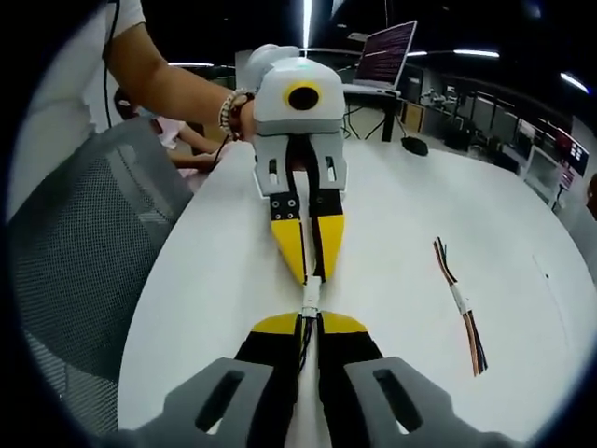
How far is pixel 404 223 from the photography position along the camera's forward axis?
22.9 centimetres

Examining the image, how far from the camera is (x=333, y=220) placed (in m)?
0.145

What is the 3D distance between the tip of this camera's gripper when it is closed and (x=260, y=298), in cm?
5.8

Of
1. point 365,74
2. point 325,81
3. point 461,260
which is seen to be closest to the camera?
point 325,81

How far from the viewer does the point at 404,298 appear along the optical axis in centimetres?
15.3

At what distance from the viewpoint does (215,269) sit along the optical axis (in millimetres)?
179

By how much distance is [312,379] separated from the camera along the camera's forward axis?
0.107m

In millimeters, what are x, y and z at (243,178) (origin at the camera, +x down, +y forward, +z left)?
(-82, 319, 105)

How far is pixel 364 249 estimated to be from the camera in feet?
0.649

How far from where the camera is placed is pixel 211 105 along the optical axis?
0.698 feet

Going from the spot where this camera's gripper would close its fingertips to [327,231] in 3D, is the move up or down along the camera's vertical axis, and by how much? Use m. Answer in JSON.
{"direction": "up", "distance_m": 0.052}

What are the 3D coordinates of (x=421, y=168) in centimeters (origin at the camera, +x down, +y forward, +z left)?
(-12.9, 36.9, -25.6)

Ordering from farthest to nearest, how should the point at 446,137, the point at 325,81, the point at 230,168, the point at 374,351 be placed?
the point at 446,137 → the point at 230,168 → the point at 325,81 → the point at 374,351

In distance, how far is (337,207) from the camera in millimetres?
148

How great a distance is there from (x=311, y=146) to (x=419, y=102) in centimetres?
563.2

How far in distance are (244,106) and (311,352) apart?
0.254 metres

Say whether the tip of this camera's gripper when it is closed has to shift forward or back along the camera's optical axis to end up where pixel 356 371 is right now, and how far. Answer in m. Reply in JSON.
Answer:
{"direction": "back", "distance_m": 0.078}

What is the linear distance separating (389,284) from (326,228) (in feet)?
0.277

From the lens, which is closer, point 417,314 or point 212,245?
point 417,314

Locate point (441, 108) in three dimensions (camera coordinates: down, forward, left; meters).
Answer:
(-2.915, 3.333, -3.366)

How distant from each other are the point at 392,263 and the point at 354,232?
0.056 meters

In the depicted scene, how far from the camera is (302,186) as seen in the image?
0.965 ft

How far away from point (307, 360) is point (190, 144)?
97.2cm

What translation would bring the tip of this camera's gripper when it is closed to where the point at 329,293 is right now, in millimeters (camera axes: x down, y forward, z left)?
(2, 33, -10)

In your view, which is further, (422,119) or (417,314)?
(422,119)

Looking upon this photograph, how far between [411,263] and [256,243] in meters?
0.167
